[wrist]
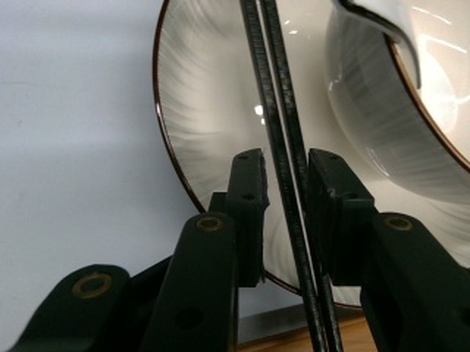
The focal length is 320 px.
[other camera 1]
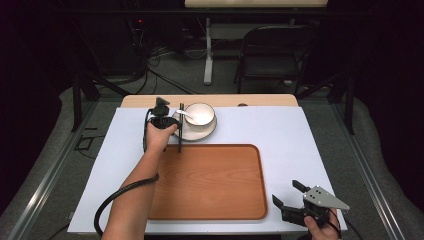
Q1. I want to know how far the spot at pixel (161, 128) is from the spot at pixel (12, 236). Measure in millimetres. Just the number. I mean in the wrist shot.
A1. 69

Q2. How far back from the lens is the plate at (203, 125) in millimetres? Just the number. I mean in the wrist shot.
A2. 133

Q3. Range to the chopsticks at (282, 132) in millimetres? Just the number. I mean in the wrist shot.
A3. 103

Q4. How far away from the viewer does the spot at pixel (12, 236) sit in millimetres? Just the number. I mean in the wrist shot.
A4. 122

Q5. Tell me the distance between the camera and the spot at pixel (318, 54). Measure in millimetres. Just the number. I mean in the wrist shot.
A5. 156

